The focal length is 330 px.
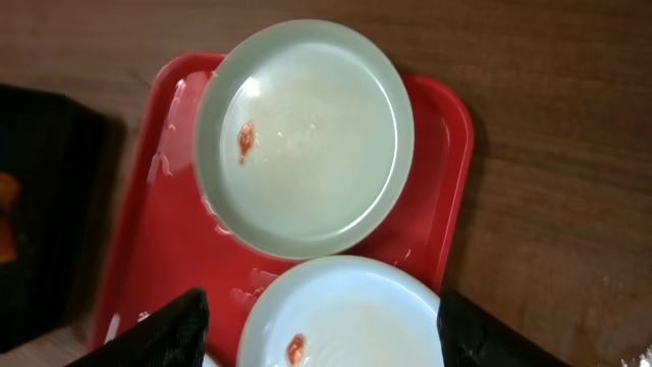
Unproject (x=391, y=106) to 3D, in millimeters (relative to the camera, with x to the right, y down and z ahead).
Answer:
(51, -56, 244)

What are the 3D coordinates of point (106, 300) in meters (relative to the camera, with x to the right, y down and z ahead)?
(-0.215, 0.117, 0.326)

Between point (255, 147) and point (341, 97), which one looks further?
point (255, 147)

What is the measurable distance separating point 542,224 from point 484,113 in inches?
3.50

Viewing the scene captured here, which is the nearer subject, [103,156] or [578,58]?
[578,58]

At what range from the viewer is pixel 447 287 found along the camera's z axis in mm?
243

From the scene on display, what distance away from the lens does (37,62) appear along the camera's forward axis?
1.353ft

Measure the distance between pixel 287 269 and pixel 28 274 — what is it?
259mm

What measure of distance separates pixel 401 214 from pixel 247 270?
0.143 meters

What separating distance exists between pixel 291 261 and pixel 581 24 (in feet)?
0.916

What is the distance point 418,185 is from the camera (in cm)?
25.3

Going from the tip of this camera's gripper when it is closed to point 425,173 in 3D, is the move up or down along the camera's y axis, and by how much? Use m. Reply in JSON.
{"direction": "up", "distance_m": 0.041}

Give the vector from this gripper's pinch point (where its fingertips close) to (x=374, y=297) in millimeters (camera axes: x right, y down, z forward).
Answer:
(38, 49, 148)

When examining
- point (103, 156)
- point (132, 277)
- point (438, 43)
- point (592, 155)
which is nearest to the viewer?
point (592, 155)

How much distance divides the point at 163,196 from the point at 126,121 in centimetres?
10.0

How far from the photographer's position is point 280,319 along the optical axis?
267 millimetres

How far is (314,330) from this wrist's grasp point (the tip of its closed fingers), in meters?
0.184

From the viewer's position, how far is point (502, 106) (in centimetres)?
24.4

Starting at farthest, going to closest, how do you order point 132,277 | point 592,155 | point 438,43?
point 132,277
point 438,43
point 592,155

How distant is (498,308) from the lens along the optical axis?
9.10 inches

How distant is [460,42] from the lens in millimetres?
257

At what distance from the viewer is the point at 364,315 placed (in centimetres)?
24.7

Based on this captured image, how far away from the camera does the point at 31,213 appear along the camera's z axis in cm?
38.2

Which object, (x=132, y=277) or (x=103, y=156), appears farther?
(x=103, y=156)

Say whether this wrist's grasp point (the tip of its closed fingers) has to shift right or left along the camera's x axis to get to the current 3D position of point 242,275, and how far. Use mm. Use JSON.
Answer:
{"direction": "left", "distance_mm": 70}

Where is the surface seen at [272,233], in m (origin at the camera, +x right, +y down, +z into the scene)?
(-0.043, 0.044, 0.281)

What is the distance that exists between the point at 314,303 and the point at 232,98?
0.612 feet
